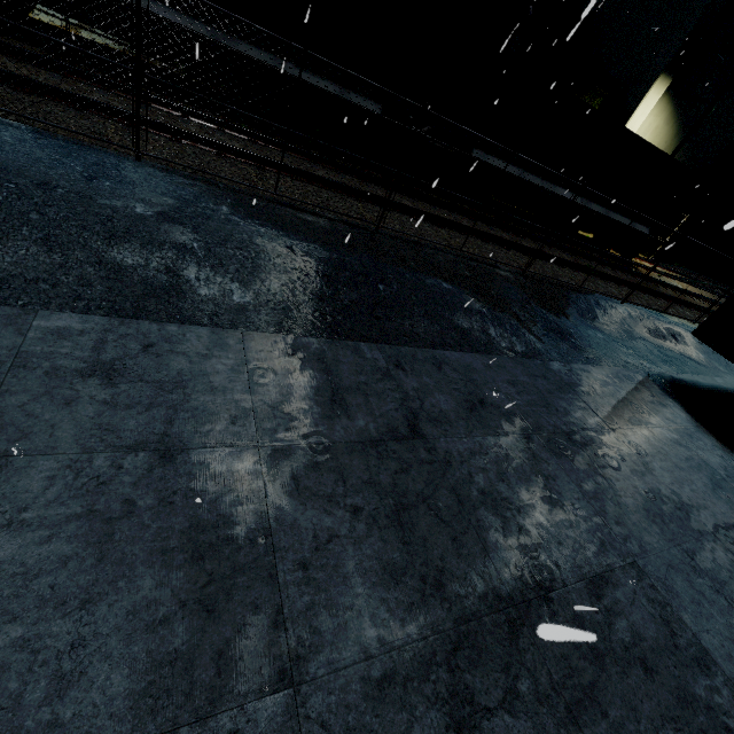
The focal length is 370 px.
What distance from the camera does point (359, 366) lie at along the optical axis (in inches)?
136

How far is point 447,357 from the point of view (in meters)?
4.23

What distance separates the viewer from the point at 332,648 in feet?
5.60

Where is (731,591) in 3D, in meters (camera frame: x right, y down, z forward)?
(2.96, 1.82, 2.98)

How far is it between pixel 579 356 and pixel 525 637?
6326mm

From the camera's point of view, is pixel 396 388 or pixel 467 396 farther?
pixel 467 396

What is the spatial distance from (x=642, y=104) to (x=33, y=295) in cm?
2830

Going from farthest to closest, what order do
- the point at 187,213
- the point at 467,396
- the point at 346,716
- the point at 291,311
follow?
the point at 187,213, the point at 291,311, the point at 467,396, the point at 346,716

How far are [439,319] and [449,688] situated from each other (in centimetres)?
474

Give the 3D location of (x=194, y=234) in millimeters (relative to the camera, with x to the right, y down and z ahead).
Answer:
(-2166, -1662, 4605)

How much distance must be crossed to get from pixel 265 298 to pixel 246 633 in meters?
3.64

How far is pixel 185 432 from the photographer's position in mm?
2273

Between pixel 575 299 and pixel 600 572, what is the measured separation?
8.66 meters

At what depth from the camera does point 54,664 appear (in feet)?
4.45

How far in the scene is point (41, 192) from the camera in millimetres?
4062

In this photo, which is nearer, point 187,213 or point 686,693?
point 686,693

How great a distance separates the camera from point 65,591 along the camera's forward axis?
1521 mm

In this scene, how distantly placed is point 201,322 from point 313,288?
5.42 feet

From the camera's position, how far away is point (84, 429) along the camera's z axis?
2.06 meters

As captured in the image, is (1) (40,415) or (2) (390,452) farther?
(2) (390,452)

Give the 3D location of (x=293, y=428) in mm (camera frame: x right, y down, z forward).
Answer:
(-526, 437, 2611)

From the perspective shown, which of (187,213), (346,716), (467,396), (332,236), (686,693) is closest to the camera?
(346,716)

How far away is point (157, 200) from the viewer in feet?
16.2
